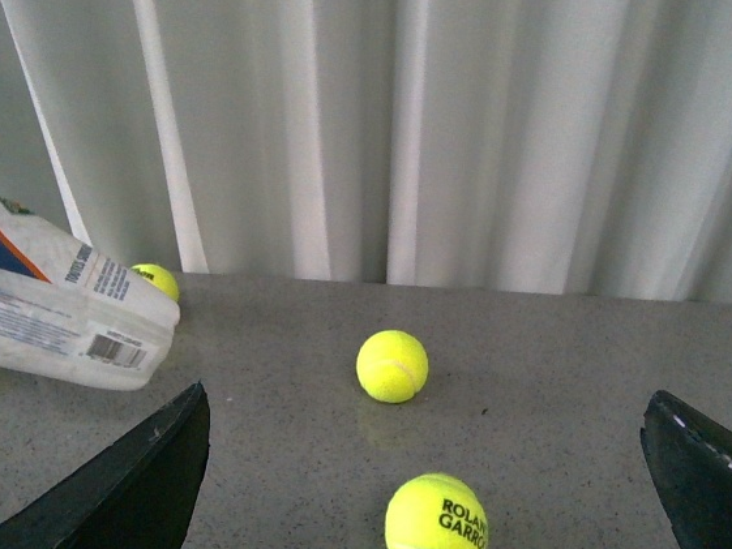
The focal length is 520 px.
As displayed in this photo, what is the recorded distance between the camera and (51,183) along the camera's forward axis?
68.0cm

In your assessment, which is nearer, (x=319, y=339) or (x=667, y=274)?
(x=319, y=339)

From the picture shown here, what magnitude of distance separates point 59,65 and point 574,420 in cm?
65.7

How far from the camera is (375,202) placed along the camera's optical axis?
671 mm

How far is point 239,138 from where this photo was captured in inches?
24.98

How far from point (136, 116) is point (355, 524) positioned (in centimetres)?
52.8

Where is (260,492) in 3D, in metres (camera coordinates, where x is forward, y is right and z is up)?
(0.404, -0.083, -0.171)

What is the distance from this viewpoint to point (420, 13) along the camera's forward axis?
1.710 feet

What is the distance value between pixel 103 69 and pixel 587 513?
0.67 metres

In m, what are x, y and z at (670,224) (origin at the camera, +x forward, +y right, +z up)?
(0.629, 0.374, 0.061)

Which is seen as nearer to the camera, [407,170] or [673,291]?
[407,170]

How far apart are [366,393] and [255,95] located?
0.36 metres

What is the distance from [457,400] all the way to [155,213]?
1.552 feet

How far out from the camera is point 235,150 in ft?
2.10

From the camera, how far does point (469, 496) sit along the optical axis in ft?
1.10

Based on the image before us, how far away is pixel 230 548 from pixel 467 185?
0.47m

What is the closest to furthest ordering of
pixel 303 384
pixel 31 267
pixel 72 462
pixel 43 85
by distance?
pixel 31 267 < pixel 72 462 < pixel 303 384 < pixel 43 85

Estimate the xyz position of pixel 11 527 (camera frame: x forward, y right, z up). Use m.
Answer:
(0.064, -0.044, -0.031)

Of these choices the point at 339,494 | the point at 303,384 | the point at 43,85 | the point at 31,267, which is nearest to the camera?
the point at 31,267

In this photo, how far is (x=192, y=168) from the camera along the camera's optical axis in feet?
2.06

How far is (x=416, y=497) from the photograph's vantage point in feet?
1.07

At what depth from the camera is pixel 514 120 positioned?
0.60 m
